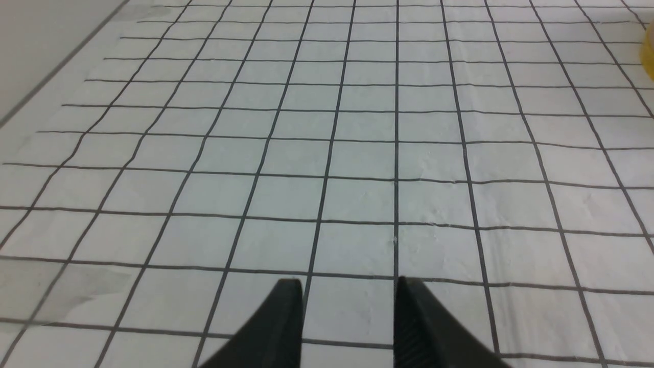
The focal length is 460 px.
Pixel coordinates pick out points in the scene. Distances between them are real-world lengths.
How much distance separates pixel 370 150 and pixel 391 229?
73 mm

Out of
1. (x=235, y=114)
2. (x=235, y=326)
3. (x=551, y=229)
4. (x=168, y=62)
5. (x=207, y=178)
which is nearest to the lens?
(x=235, y=326)

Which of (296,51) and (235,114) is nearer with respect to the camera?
(235,114)

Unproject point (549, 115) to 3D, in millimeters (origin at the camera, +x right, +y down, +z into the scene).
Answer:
(160, -55, 340)

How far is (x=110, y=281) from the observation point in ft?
0.80

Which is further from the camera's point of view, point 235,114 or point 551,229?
point 235,114

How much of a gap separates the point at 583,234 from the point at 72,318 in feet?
0.89

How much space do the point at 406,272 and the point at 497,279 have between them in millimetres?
46

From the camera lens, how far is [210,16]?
0.49m

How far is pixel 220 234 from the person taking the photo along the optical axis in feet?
0.88

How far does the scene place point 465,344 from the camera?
8.5 centimetres

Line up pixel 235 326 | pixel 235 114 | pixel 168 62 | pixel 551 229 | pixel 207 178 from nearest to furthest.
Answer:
pixel 235 326, pixel 551 229, pixel 207 178, pixel 235 114, pixel 168 62

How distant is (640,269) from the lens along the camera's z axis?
240 mm

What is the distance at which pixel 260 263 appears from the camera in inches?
9.88

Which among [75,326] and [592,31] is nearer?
[75,326]

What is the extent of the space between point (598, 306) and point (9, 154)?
1.251ft

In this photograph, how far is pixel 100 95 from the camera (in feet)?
1.26

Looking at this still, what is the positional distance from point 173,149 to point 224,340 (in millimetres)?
159

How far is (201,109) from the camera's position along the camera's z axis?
1.189ft

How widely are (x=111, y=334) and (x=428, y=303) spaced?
0.18m

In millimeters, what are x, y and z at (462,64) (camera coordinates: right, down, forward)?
(114, -108, 398)

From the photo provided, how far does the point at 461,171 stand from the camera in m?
0.30

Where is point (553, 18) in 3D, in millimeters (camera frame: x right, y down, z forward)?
(218, -167, 453)
